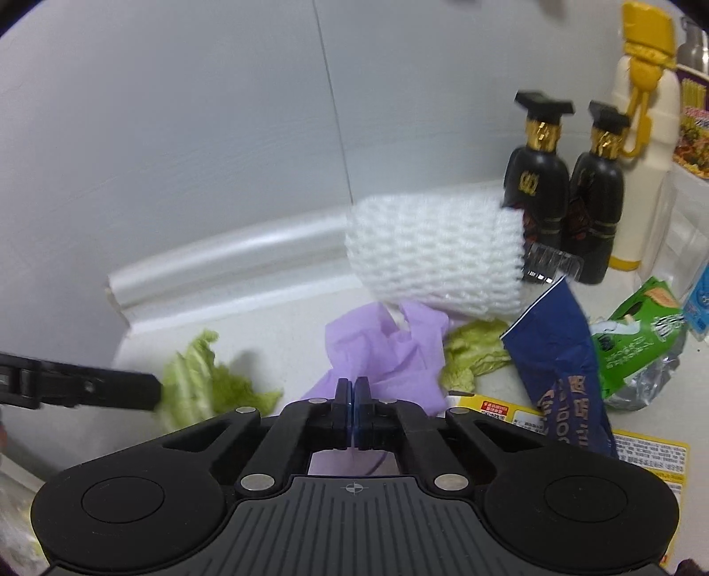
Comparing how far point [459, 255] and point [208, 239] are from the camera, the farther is point [208, 239].
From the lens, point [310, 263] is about 273 mm away.
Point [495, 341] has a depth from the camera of 200 mm.
